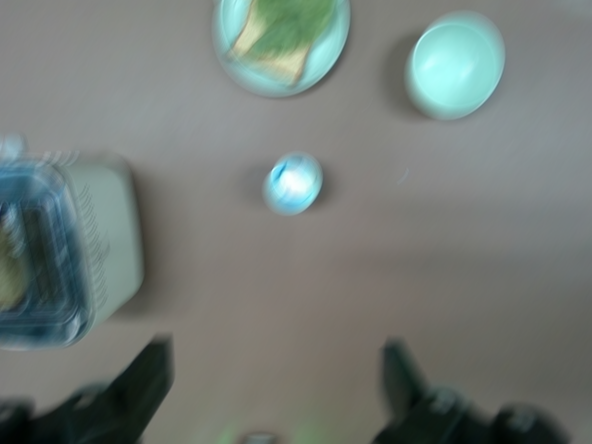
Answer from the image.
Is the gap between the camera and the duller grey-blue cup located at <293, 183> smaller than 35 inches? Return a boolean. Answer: True
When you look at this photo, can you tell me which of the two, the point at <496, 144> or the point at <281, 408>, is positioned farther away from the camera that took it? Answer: The point at <281, 408>
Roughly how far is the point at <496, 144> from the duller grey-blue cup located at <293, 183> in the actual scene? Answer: 14 inches
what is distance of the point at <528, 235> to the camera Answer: 25 inches
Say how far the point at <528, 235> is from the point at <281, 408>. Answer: 22 inches
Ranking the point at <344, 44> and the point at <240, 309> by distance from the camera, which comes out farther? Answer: The point at <240, 309>
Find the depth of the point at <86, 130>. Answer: 24 inches
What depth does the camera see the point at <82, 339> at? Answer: 27 inches
